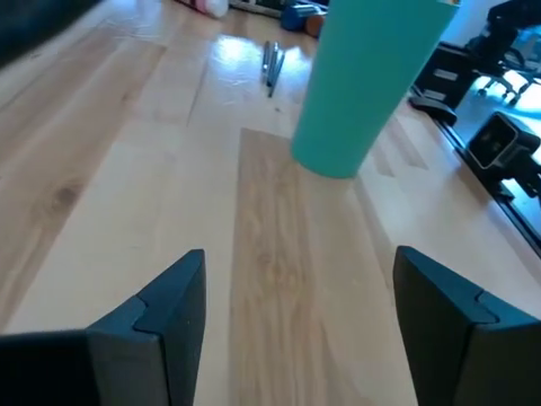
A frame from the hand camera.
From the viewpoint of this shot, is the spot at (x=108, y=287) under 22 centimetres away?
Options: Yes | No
Yes
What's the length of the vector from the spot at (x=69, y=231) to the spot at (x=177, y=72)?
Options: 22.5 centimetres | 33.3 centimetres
22.5 centimetres
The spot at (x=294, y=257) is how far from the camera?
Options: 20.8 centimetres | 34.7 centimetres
20.8 centimetres
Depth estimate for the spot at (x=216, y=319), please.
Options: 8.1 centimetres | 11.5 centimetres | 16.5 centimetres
16.5 centimetres
